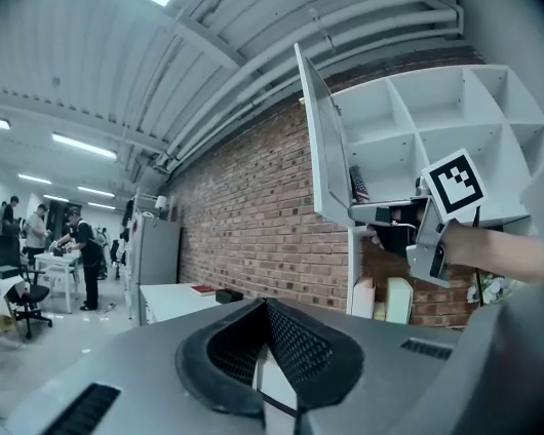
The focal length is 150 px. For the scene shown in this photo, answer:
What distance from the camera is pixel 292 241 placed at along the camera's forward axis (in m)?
0.960

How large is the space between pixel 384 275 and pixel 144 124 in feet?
10.329

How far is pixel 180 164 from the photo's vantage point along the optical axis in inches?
102.04

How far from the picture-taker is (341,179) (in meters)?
0.408

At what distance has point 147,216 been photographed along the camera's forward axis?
1.559 metres

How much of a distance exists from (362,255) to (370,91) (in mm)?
777

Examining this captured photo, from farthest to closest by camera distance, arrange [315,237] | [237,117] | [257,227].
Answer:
1. [237,117]
2. [257,227]
3. [315,237]

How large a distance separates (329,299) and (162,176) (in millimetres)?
3464

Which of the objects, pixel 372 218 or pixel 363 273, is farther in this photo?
pixel 363 273

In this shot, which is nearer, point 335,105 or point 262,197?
point 335,105

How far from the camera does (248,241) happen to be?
1177 millimetres

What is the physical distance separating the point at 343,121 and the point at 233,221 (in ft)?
3.585

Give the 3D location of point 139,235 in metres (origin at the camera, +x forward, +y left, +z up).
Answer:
(1.489, 1.582, -0.207)

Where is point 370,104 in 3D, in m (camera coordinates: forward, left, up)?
(0.595, -0.481, 0.553)

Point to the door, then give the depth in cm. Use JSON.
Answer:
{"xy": [316, 145], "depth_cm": 29.0}

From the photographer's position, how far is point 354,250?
0.500 meters

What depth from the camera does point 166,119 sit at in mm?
1718

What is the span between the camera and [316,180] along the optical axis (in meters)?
0.274
